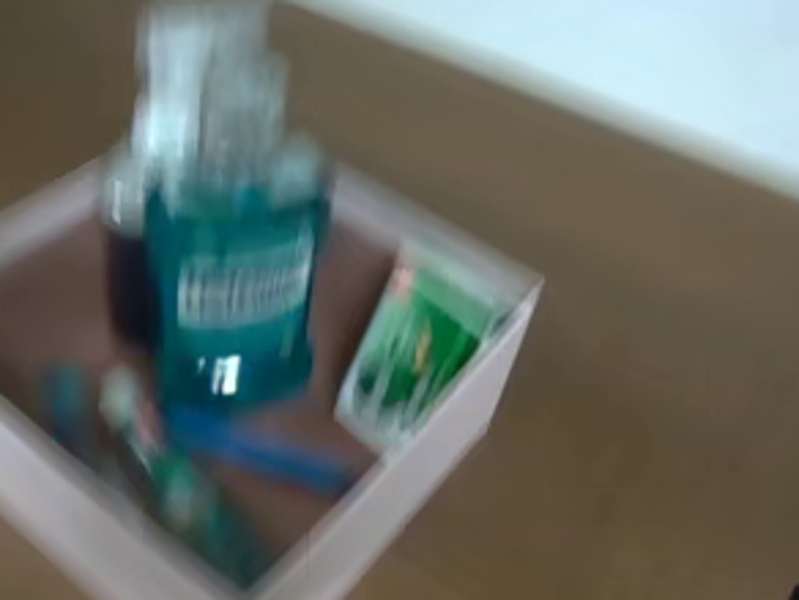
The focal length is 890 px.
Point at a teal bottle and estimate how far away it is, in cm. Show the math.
Pixel: (242, 201)
Opposite edges: (149, 234), (324, 234)
Size in pixels = 324 - 149 = 175 px
Actual size ≈ 7.1 cm
Depth = focal length · actual size / size in pixels = 890 · 7.1 / 175 = 36.1 cm
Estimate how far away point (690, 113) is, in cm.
62.2
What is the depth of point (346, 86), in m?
0.65
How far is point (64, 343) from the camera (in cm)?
45.4
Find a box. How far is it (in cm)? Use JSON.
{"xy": [23, 267], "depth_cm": 39.8}
